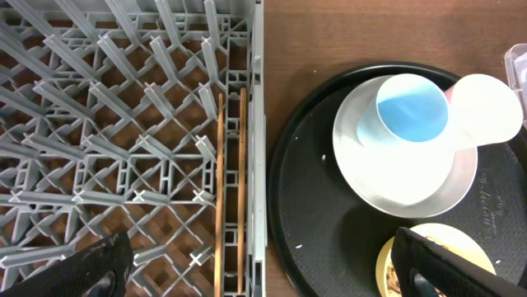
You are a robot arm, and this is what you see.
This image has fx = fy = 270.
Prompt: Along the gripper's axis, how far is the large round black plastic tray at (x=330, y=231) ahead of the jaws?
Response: 17.7 cm.

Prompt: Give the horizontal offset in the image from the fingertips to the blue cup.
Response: 16.4 cm right.

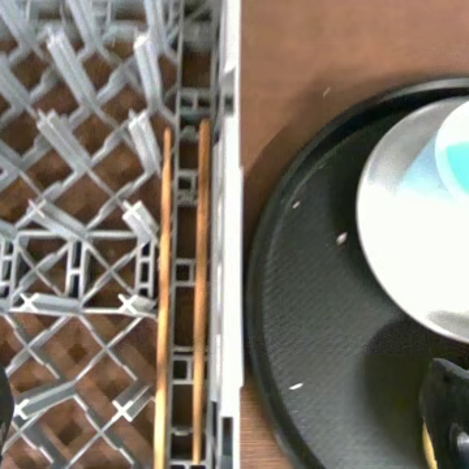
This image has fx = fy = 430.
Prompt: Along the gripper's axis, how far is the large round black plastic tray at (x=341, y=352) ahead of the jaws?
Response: 16.8 cm.

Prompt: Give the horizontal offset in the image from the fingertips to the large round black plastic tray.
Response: 8.9 cm right.

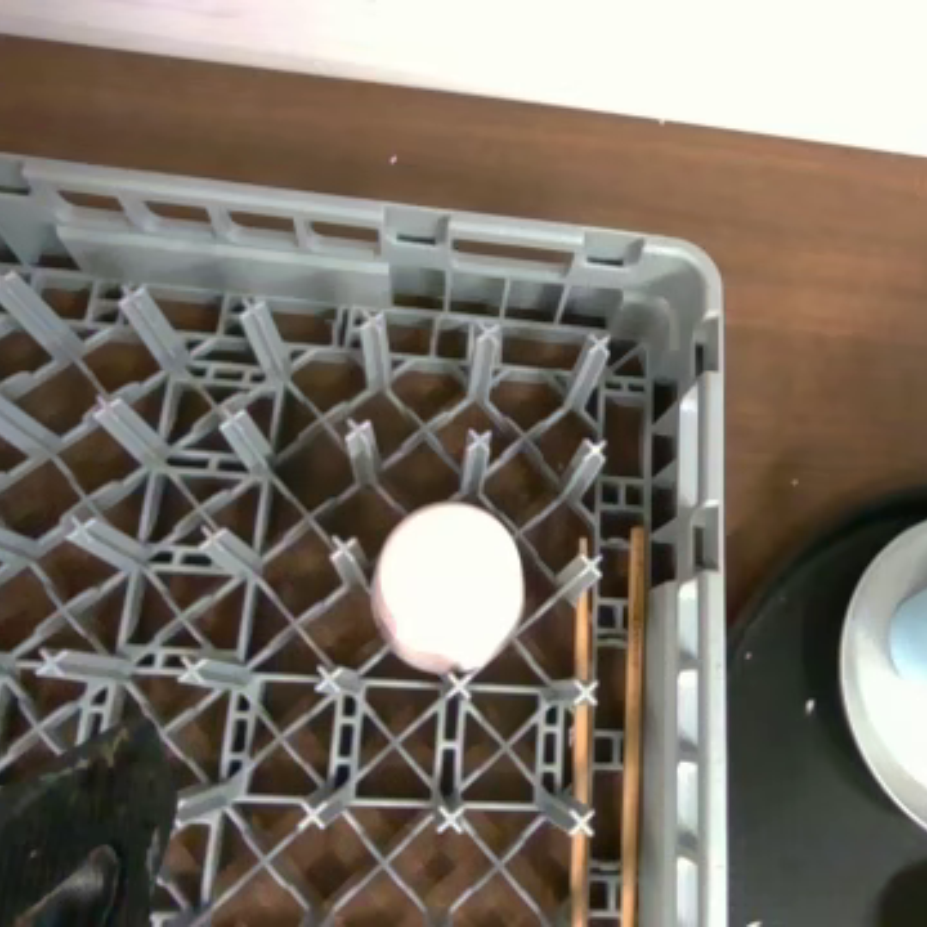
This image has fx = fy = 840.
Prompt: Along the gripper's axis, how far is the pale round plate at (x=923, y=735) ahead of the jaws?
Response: 28.0 cm.

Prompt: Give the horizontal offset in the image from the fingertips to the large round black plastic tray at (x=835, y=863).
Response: 13.2 cm right.

